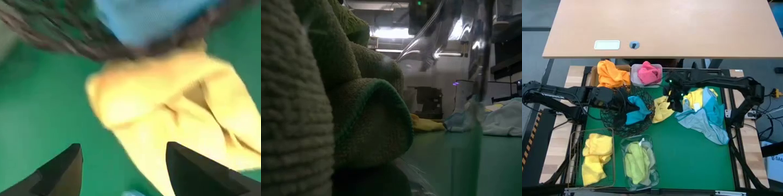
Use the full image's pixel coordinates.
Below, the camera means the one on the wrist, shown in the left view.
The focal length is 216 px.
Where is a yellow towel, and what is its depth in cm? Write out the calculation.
Pixel: (189, 119)
Opposite edges: (128, 155), (243, 82)
Span in pixels = √((243 - 128)² + (155 - 82)²) = 136 px
True span ≈ 13.1 cm
Depth = focal length · true span / span in pixels = 216 · 13.1 / 136 = 20.8 cm
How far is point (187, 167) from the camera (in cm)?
8.3
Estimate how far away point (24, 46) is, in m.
0.32
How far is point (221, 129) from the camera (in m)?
0.21
